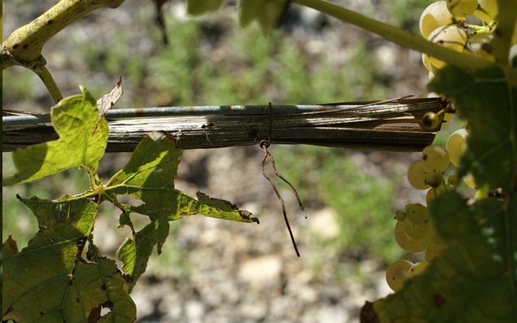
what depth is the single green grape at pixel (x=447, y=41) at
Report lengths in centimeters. 38.9 centimeters
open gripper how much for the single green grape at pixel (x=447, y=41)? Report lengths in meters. 0.014 meters
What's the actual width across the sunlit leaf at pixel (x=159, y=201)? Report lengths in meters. 0.068 meters
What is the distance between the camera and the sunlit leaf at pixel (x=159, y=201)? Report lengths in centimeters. 44.5 centimeters
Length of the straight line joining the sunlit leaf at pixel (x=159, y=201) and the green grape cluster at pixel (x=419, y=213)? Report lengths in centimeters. 11.7 centimeters
